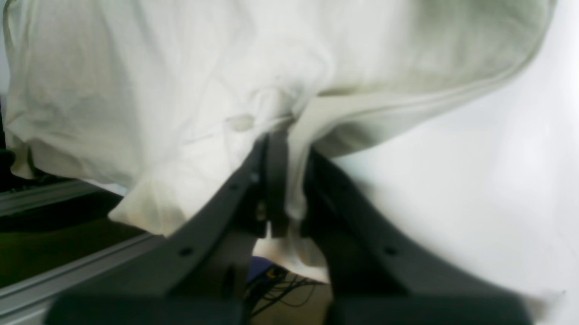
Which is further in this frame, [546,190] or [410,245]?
[546,190]

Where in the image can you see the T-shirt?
(181,81)

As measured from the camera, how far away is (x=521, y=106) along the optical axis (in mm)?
88

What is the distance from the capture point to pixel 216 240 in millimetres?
63

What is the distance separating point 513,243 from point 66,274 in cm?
33.0

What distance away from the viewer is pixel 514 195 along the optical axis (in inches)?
3.62

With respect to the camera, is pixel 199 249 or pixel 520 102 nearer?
pixel 199 249

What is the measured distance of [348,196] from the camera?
0.262 feet

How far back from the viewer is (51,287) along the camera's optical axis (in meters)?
0.211

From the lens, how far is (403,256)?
0.057m

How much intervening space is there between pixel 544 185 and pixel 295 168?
0.294 feet

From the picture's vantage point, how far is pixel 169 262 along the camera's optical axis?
0.181 ft

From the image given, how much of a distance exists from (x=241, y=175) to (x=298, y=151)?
0.026 metres

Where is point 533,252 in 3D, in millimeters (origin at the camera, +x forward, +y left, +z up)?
(90, -90, -33)

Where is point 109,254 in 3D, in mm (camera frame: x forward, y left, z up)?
(261, 192, -98)

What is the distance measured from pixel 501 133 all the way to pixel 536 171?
1.7cm

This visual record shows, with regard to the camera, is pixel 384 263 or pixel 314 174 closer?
pixel 384 263

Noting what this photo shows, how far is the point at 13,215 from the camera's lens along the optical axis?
2.383ft
